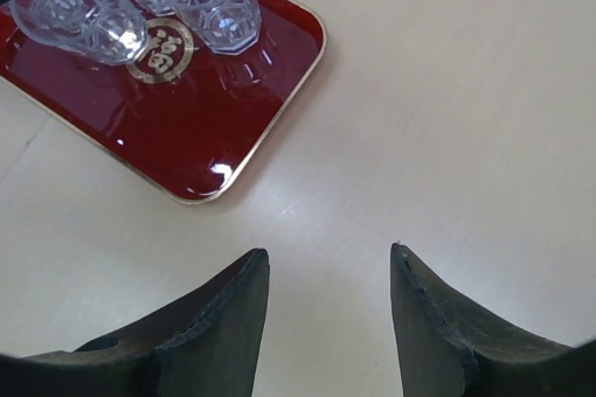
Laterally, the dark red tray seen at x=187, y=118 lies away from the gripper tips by 0.110 meters to the left.
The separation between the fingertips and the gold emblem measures 0.273 meters.
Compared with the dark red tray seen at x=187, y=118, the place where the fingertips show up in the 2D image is lower.
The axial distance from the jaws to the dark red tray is 0.183 meters.
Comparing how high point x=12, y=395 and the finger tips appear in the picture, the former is lower.
